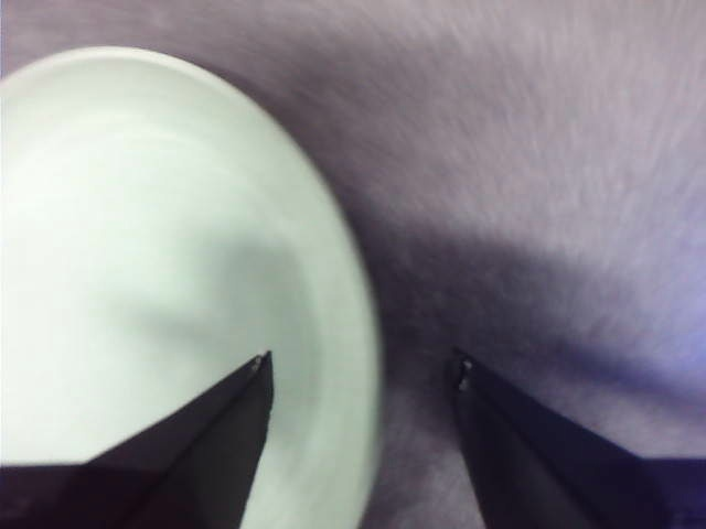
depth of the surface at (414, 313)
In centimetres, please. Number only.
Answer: 15.1
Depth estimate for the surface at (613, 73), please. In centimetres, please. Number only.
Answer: 13.1
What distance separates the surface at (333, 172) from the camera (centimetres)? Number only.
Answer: 16.0
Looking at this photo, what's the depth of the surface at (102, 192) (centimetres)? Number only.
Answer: 18.8
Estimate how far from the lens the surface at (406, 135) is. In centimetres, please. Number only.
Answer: 15.2
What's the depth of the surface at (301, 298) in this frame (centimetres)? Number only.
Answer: 16.0
